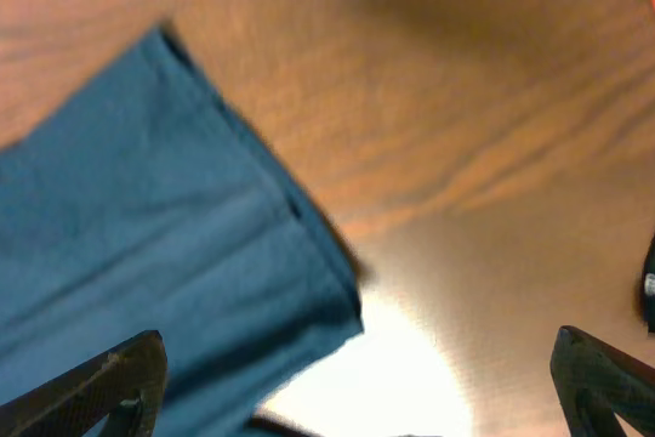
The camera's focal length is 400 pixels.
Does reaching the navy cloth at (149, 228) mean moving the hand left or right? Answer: left
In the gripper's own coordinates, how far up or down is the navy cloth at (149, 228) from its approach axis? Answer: 58 mm down
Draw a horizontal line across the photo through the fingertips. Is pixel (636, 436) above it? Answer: no
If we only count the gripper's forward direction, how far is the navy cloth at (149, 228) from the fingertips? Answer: 188 mm
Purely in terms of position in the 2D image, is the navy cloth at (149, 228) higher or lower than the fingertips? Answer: higher
